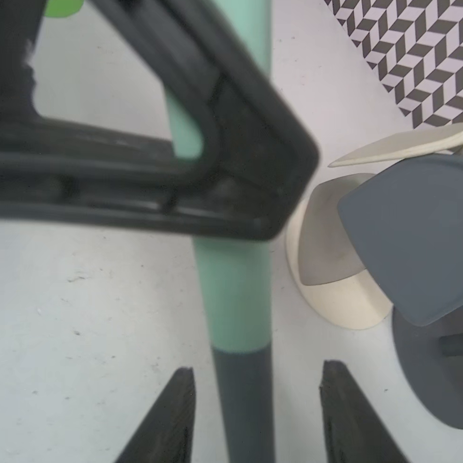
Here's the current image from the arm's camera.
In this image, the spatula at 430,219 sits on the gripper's right.
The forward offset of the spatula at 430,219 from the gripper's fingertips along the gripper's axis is 10.3 centimeters.
